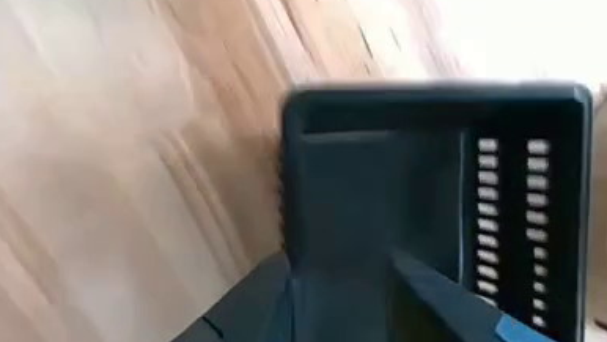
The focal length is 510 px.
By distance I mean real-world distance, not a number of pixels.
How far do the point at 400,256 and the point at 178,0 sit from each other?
0.141 metres

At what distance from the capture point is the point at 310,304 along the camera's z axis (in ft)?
0.714

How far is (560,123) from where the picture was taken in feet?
0.625

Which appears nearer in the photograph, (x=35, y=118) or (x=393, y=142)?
(x=35, y=118)

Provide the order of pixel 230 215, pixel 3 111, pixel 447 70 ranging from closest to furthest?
pixel 3 111 < pixel 230 215 < pixel 447 70

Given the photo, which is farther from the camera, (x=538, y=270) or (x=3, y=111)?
(x=538, y=270)

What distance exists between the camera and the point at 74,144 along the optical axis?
18.2cm

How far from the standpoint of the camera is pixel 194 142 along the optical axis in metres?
0.197

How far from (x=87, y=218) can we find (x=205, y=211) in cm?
4.4

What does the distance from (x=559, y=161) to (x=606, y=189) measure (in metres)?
0.060

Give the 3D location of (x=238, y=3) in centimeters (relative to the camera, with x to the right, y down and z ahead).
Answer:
(-2.5, -6.4, 19.8)

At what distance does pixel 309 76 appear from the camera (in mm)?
211

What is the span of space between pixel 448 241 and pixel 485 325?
0.556 feet

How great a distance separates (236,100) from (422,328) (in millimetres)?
138

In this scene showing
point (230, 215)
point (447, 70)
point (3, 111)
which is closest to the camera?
point (3, 111)

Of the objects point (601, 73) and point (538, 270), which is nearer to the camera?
point (538, 270)

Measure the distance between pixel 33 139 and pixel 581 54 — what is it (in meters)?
0.252

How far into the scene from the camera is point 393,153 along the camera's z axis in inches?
8.76

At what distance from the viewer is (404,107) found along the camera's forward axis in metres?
0.177

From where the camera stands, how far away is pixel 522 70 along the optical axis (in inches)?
9.73

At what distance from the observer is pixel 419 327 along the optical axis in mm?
83

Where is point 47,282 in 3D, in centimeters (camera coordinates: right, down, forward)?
(-9.4, 4.1, 18.2)

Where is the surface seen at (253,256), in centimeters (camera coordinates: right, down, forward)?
(-2.0, 3.5, 20.9)
